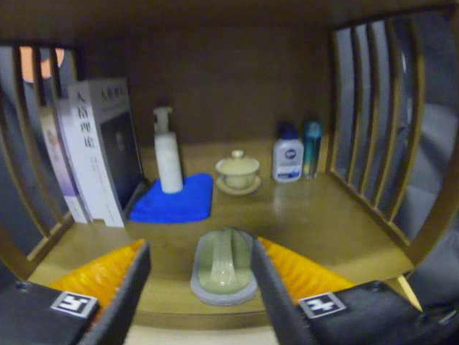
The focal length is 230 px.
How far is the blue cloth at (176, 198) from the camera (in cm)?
41.8
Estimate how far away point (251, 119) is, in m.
0.458
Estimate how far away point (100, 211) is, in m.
0.355
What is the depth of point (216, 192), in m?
0.460
